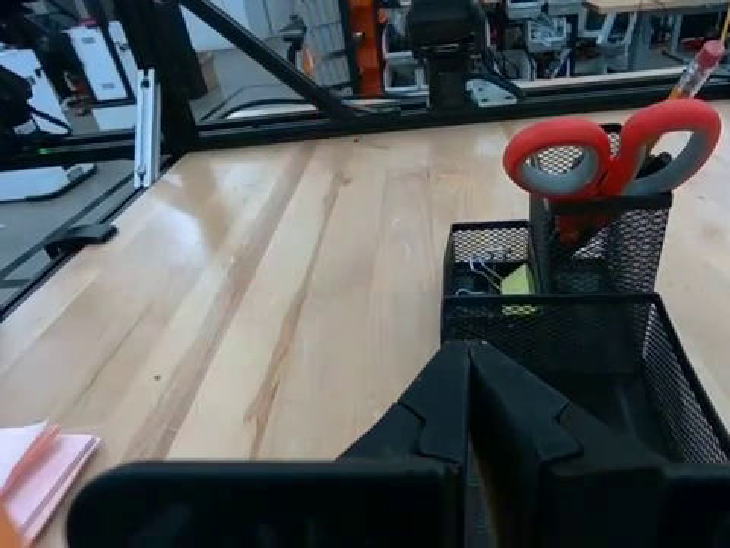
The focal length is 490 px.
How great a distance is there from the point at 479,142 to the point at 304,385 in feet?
1.310

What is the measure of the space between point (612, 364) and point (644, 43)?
2.558 m

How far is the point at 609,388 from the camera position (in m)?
0.239

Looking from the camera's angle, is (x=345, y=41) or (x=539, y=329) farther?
(x=345, y=41)

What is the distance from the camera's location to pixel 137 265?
43.7 cm

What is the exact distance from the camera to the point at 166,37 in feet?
2.043

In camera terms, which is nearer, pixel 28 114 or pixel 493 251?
pixel 493 251

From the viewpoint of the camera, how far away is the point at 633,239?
0.704ft

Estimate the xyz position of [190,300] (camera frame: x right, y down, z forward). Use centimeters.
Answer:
(-12.7, 2.0, 37.8)

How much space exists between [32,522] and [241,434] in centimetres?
9.2

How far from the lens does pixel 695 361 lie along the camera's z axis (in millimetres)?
246

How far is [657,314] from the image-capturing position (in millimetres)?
217

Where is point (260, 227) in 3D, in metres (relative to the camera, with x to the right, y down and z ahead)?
(-0.094, -0.043, 0.464)

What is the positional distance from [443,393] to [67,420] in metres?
0.288

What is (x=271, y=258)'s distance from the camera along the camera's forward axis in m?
0.412

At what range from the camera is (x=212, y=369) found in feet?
1.017

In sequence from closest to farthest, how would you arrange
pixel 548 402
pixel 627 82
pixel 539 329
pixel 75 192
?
1. pixel 548 402
2. pixel 539 329
3. pixel 627 82
4. pixel 75 192
